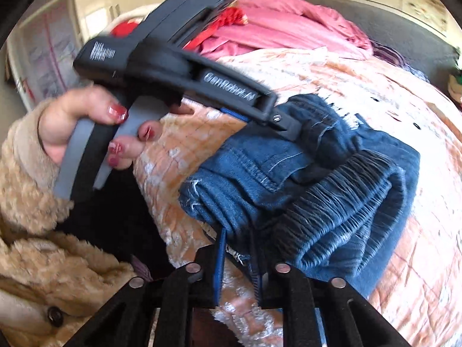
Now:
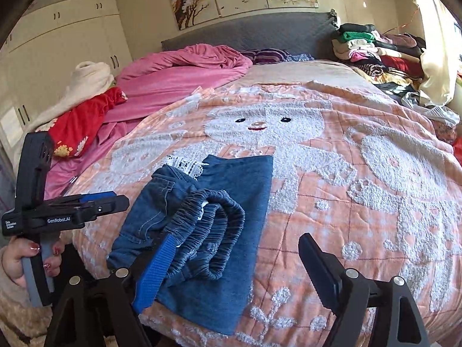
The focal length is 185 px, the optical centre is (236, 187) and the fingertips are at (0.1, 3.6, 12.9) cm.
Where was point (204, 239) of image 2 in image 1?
[363, 222]
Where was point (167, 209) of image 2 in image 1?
[316, 154]
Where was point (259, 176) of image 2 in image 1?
[412, 170]
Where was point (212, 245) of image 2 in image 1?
[365, 230]
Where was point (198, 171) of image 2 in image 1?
[352, 125]
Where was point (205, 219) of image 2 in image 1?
[374, 198]
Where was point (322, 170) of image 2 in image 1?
[446, 199]
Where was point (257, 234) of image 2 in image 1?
[399, 236]
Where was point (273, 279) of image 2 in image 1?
[392, 295]
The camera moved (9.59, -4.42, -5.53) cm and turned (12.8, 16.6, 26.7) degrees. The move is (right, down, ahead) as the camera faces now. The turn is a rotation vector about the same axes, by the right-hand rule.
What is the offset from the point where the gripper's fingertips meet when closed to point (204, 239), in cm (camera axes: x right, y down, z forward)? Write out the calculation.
Match in image 1: (363, 222)
Lens distortion: too large to triangulate
Depth: about 18.1 cm
Right of the camera: about -3.3 cm
Down from the camera: about 5.3 cm
From the fingertips = (right, down, depth) - fingertips = (-3.3, 5.3, 18.1) - (0.1, 3.6, 12.9) = (-3.4, 1.7, 5.2) cm
If I closed now, would that point be between the fingertips? no
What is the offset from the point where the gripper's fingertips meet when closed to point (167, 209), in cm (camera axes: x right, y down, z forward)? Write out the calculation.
Match in image 1: (316, 154)
Lens distortion: too large to triangulate
Depth: about 20.8 cm
Right of the camera: about -8.3 cm
Down from the camera: about 2.6 cm
From the fingertips = (right, down, depth) - fingertips = (-8.3, 2.6, 20.8) - (0.1, 3.6, 12.9) = (-8.4, -1.0, 7.9) cm
If I closed now, would that point be between the fingertips? no
